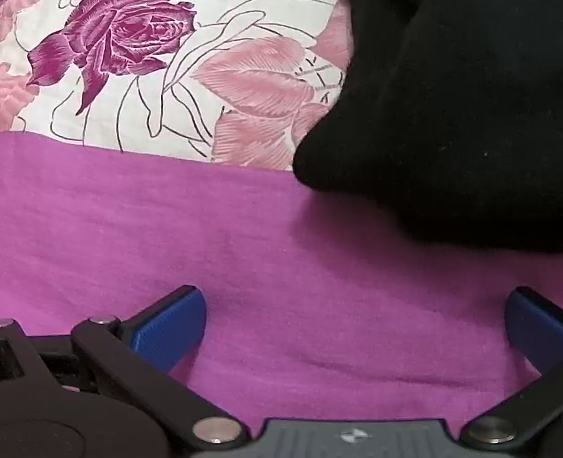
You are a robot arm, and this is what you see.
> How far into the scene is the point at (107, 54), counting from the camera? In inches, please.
That's 8.3 inches.
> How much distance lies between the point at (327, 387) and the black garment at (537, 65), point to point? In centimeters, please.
The distance is about 11.7 centimeters.
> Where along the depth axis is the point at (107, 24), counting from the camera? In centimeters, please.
I'd say 22.3 centimeters.
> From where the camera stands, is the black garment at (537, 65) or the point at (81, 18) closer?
Pretty sure it's the black garment at (537, 65).
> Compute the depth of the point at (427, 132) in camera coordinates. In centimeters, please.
That's 11.7 centimeters.
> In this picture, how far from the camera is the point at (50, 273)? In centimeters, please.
Roughly 16.3 centimeters from the viewpoint.
